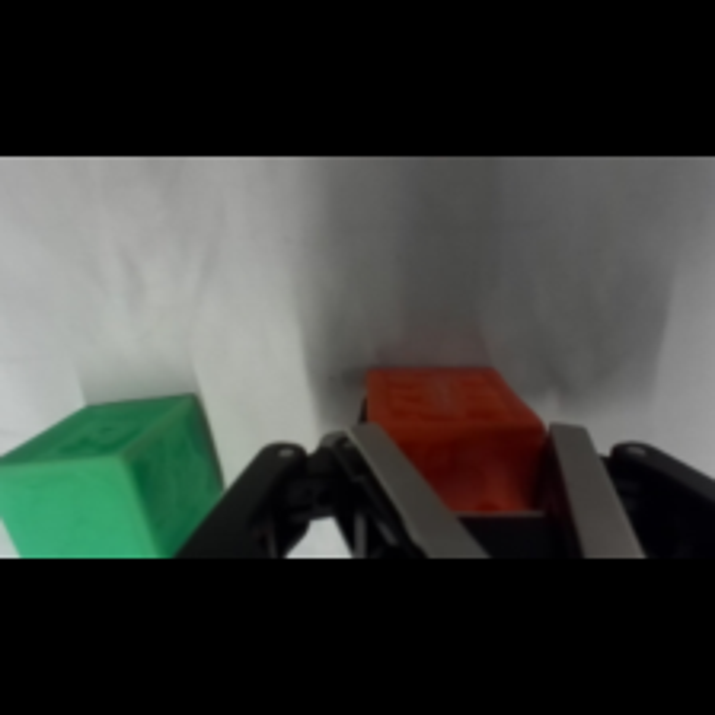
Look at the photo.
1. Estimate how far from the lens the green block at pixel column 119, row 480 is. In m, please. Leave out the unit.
0.129
